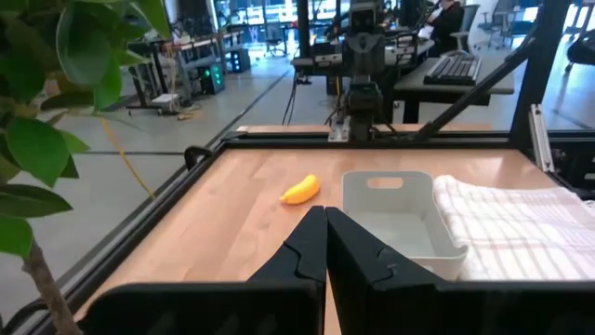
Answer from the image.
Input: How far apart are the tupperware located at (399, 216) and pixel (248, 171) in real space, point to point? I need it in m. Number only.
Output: 0.34
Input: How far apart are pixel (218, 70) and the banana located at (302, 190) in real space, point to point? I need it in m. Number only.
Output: 4.19
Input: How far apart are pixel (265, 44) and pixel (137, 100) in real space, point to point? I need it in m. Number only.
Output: 2.15
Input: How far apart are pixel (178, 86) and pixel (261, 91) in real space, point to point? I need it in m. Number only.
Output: 1.10
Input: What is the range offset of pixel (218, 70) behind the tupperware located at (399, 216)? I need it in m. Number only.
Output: 3.81
